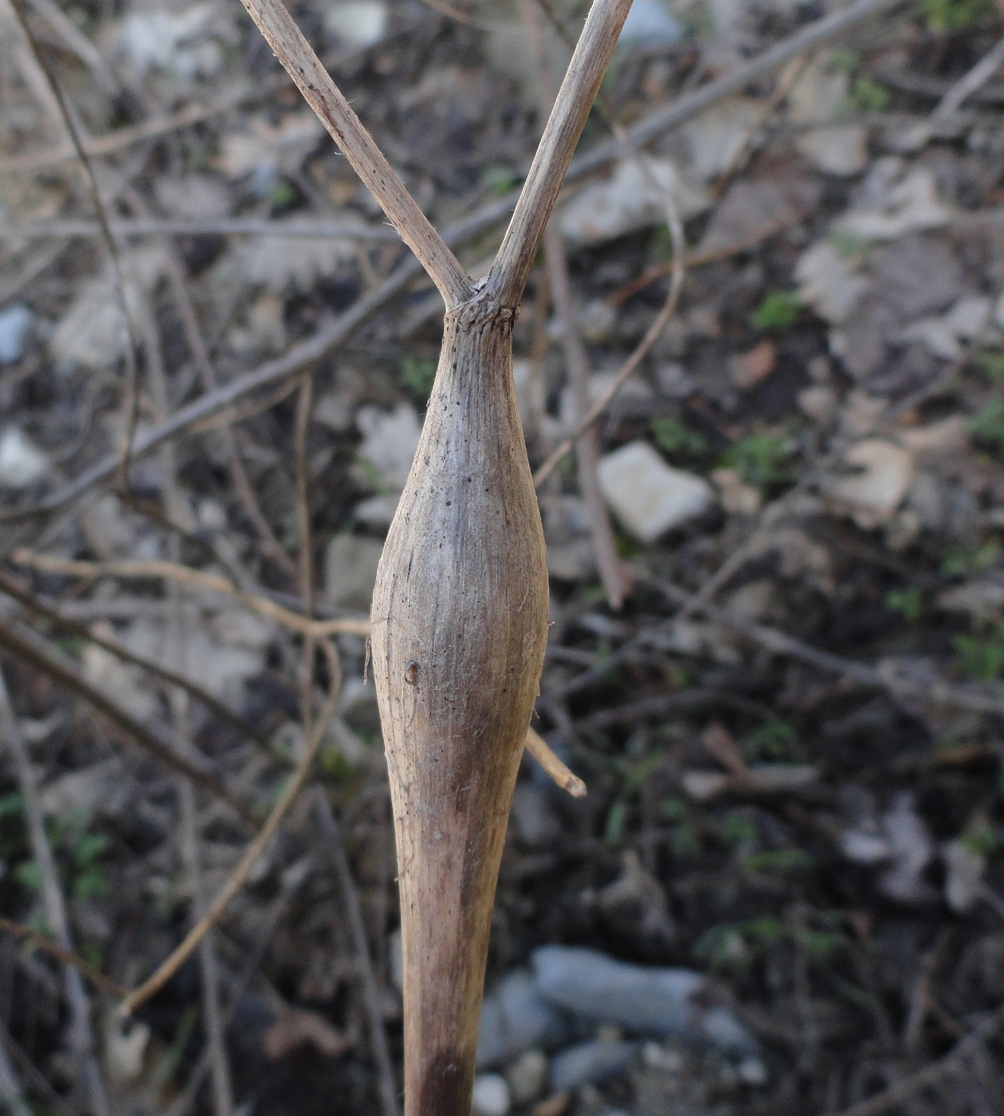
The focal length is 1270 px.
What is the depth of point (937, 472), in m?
0.390
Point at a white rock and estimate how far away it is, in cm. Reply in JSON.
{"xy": [636, 996], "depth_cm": 35.7}
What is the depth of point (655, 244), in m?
0.433
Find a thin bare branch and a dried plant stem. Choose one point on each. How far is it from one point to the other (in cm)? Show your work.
Thin bare branch: pixel (249, 855), depth ≈ 25.0 cm
Dried plant stem: pixel (460, 578), depth ≈ 16.2 cm
Difference across the image ≈ 7.1 cm
Depth difference = 25.0 - 16.2 = 8.8 cm
Distance = sqrt(difference across the image^2 + depth difference^2) = sqrt(7.1^2 + 8.8^2) = 11.3 cm
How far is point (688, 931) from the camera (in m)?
0.369
